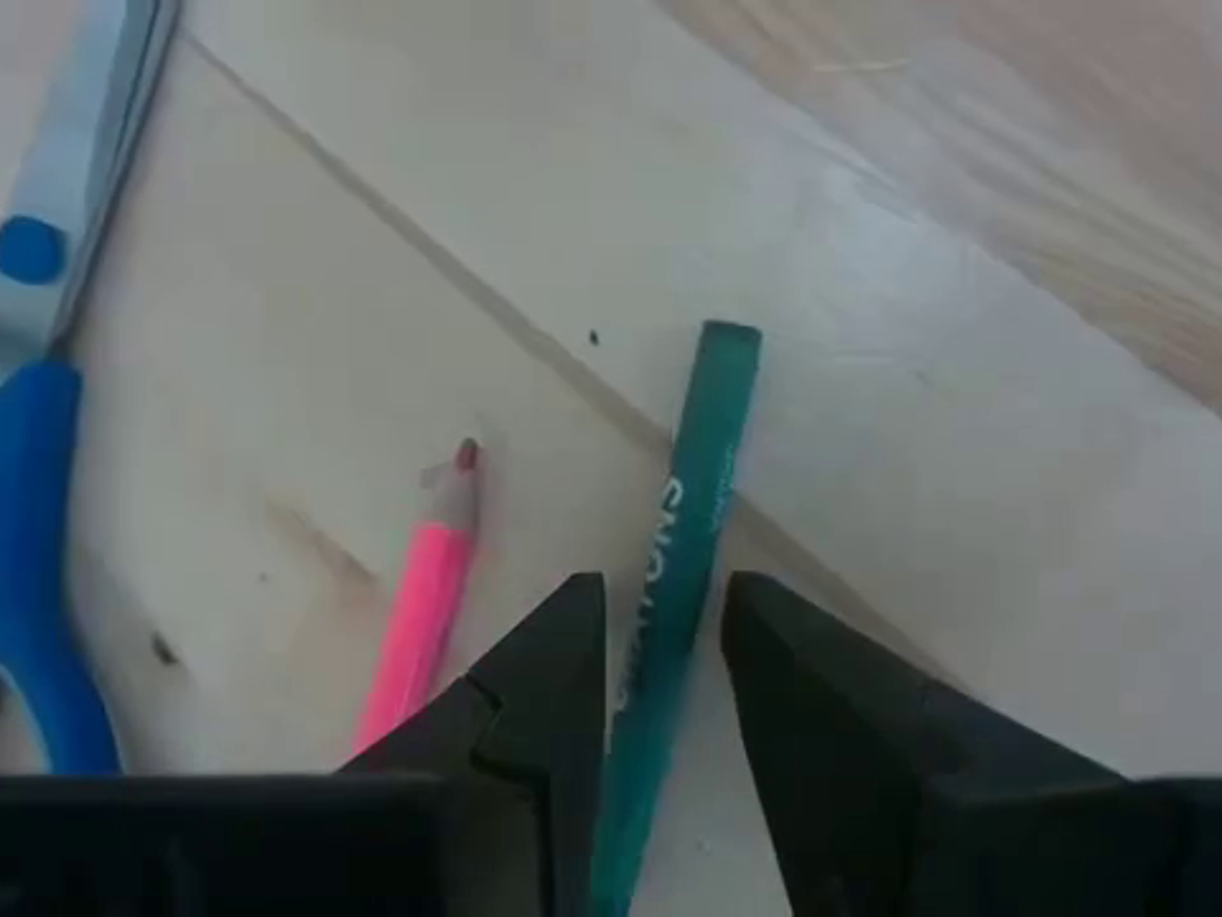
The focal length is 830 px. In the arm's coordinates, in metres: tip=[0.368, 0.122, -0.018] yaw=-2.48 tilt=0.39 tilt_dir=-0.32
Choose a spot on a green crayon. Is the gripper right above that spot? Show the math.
Green crayon: at (686, 576)
Where the gripper would land: (673, 607)
Error right in the image ≈ 0.002 m
Error up in the image ≈ 0.005 m
Image right, in the arm's axes = (cos(yaw), sin(yaw)) = (cos(-2.48), sin(-2.48)) = (-0.789, -0.614)
Image up, in the arm's axes = (-sin(yaw), cos(yaw)) = (0.614, -0.789)
Move = error right × image right + error up × image up = 0.002 × (-0.789, -0.614) + 0.005 × (0.614, -0.789) = (0.001, -0.005) m
Target = tip + move = (0.368, 0.122) + (0.001, -0.005) = (0.369, 0.117) m
Length of the move = √(0.001² + (-0.005)²) = 0.005 m
Lined up (within 0.02 m)? 0.005 < 0.02, so yes
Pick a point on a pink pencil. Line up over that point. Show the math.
Pink pencil: at (423, 599)
Where the gripper would land: (673, 607)
Error right in the image ≈ -0.033 m
Error up in the image ≈ 0.000 m
Image right, in the arm's axes = (cos(yaw), sin(yaw)) = (cos(-2.48), sin(-2.48)) = (-0.789, -0.614)
Image up, in the arm's axes = (-sin(yaw), cos(yaw)) = (0.614, -0.789)
Move = error right × image right + error up × image up = -0.033 × (-0.789, -0.614) + 0.000 × (0.614, -0.789) = (0.026, 0.020) m
Target = tip + move = (0.368, 0.122) + (0.026, 0.020) = (0.394, 0.142) m
Length of the move = √(0.026² + 0.020²) = 0.033 m
Lined up before moving (within 0.02 m)? 0.033 ≥ 0.02, so no
